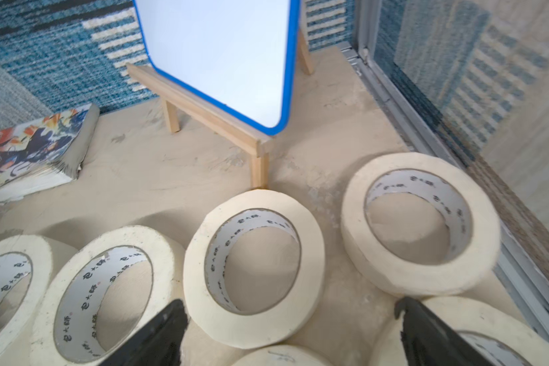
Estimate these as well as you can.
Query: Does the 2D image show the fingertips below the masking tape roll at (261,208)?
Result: Yes
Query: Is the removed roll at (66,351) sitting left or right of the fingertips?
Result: left
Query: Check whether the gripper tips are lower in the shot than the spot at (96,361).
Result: No
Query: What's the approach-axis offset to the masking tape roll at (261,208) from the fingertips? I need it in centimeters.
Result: 11.0
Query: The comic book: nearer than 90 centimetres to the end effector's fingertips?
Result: Yes
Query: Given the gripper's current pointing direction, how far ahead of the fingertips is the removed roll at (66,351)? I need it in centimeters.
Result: 3.5
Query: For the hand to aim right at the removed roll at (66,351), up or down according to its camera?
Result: down
